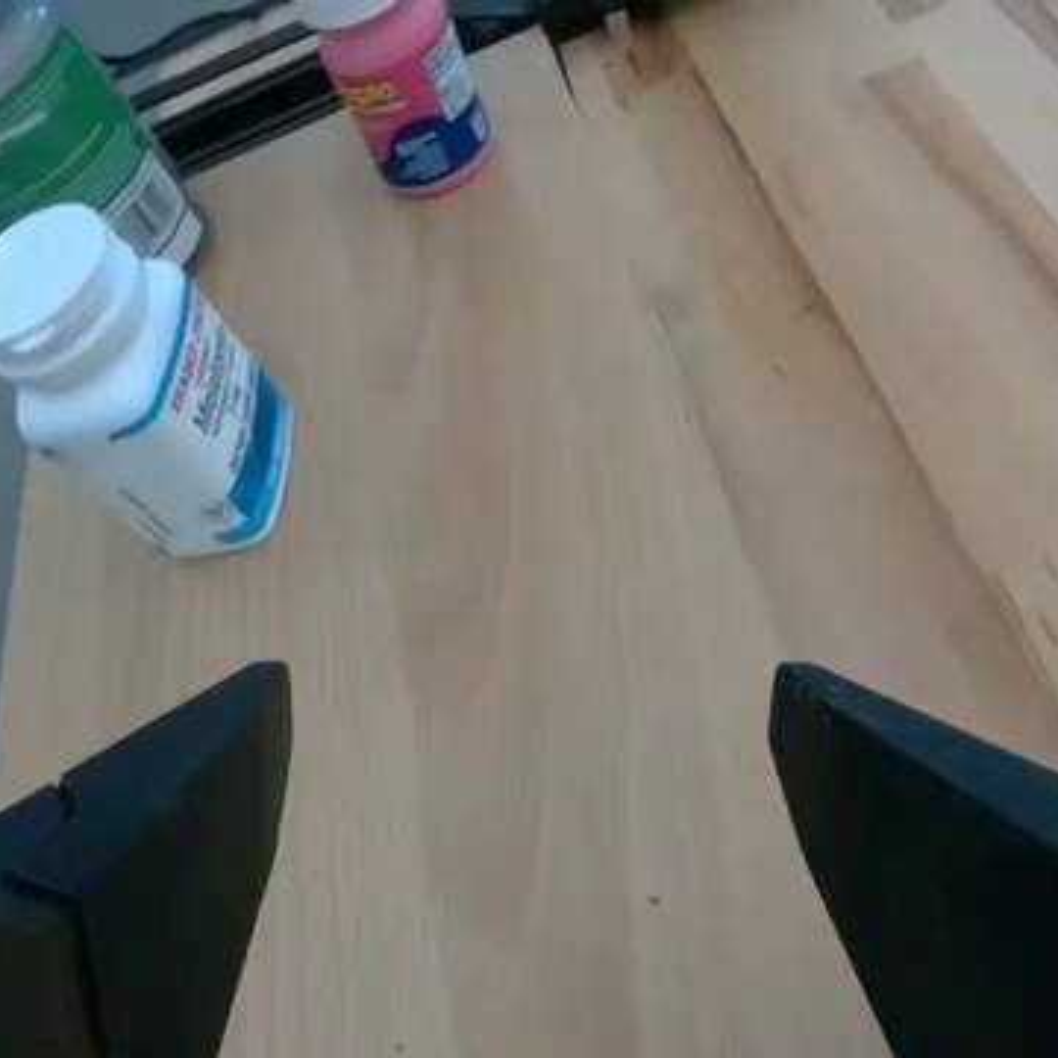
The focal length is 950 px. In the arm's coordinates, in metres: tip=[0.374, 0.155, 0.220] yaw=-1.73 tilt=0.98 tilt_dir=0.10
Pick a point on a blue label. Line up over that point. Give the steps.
Blue label: pixel (254, 465)
Spot straight below the gripper: (668, 865)
Error right in the image: about -0.088 m
Error up in the image: about 0.101 m
Image right, in the arm's axes = (cos(yaw), sin(yaw)) = (cos(-1.73), sin(-1.73)) = (-0.159, -0.987)
Image up, in the arm's axes = (-sin(yaw), cos(yaw)) = (0.987, -0.159)
Move = error right * image right + error up * image up = -0.088 * (-0.159, -0.987) + 0.101 * (0.987, -0.159) = (0.114, 0.071) m
Goal = tip + move = (0.374, 0.155) + (0.114, 0.071) = (0.488, 0.226) m
Distance to move = sqrt(0.114^2 + 0.071^2) = 0.134 m
Lined up before moving (within 0.02 m)? 0.134 >= 0.02, so no
